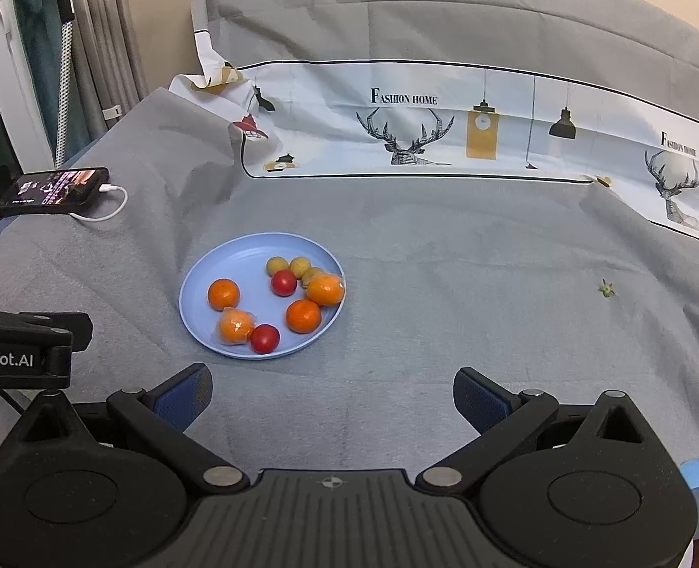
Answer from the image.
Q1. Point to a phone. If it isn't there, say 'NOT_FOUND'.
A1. 56,191

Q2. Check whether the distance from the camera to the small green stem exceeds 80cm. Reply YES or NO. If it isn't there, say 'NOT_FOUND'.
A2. NO

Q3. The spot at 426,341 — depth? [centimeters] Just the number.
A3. 40.7

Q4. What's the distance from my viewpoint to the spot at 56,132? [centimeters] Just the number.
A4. 71.8

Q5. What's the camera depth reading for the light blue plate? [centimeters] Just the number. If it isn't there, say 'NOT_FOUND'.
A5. 46.5

